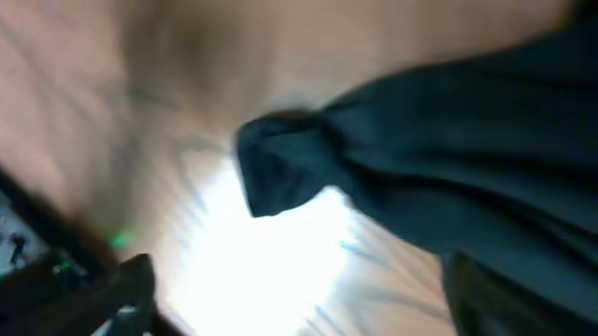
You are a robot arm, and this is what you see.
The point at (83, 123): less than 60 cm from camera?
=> yes
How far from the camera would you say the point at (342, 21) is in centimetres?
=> 22.3 cm
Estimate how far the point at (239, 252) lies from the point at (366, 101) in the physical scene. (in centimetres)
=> 17.4 cm
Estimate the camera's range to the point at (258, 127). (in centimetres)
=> 25.0 cm
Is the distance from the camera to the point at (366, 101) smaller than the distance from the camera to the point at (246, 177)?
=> yes
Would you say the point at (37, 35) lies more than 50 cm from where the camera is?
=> no
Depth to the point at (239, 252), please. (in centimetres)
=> 27.9 cm
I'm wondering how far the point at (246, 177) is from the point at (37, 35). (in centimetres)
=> 27.4 cm
